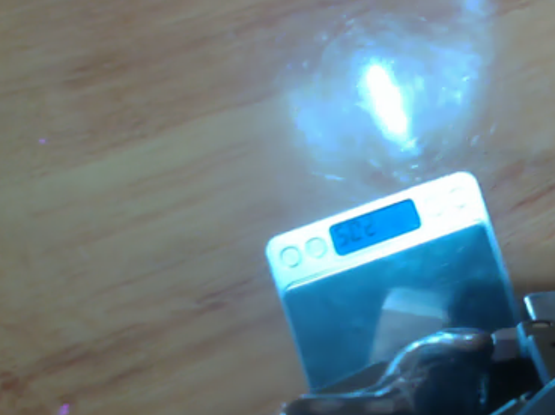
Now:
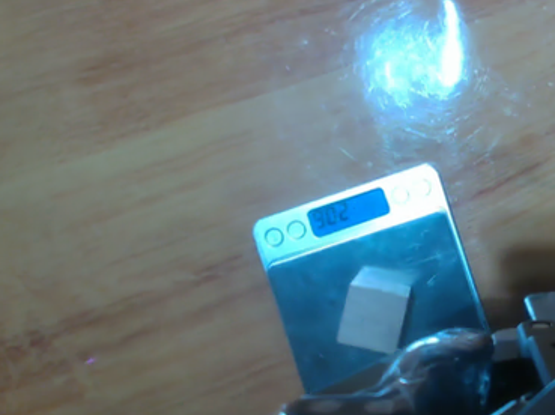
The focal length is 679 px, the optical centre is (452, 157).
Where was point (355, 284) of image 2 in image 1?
[386, 309]
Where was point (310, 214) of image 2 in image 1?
[332, 229]
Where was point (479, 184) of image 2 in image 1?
[519, 193]
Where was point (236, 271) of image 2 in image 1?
[246, 297]
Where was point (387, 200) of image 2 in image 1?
[418, 213]
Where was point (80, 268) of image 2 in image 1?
[63, 297]
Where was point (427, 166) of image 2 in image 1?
[464, 173]
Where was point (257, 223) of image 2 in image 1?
[271, 241]
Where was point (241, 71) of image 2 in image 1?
[251, 69]
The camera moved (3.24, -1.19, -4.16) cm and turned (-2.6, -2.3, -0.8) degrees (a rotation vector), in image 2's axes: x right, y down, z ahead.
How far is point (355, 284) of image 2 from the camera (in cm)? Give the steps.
Match in image 1: (386, 309)
Lens distortion: small
With the camera's turn undone = (386, 309) rotated by (2.6, 2.3, 0.8) degrees = (412, 276)
Disparity in x = 412 - 355 = 57 px
Pixels from centre = 412 - 452 = -40 px
Depth = (focal length * move right - pixels from centre * move ahead) / disparity = (679 * 3.24 - (-40) * (-4.16)) / 57 = (2199.96 - 166.4) / 57 = 2033.56 / 57 = 35.7 cm
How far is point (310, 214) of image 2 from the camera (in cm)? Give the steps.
Match in image 1: (332, 229)
Lens distortion: small
With the camera's turn undone = (332, 229) rotated by (2.6, 2.3, 0.8) degrees = (360, 196)
Disparity in x = 360 - 310 = 50 px
Pixels from centre = 360 - 452 = -92 px
Depth = (focal length * move right - pixels from centre * move ahead) / disparity = (679 * 3.24 - (-92) * (-4.16)) / 50 = (2199.96 - 382.72) / 50 = 1817.24 / 50 = 36.3 cm
